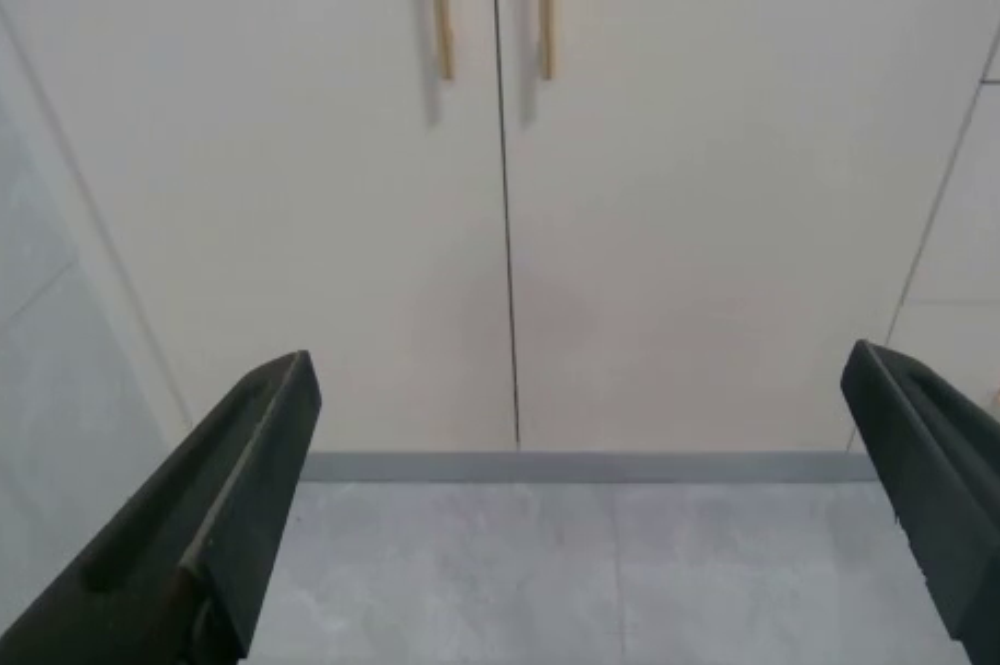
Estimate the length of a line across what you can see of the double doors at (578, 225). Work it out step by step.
Physical span ~ 80.1 cm
Edge pixels: (101, 225), (924, 225)
Span in the image = 924 - 101 = 823 px
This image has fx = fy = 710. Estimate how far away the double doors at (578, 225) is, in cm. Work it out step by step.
Distance from the camera = focal length * physical span / span in the image = 710 * 80.1 / 823 = 69.1 cm
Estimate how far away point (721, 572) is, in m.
0.89
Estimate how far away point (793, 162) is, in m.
0.64
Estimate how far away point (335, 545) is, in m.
0.92
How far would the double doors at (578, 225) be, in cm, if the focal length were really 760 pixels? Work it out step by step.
Distance from the camera = focal length * physical span / span in the image = 760 * 80.1 / 823 = 74.0 cm
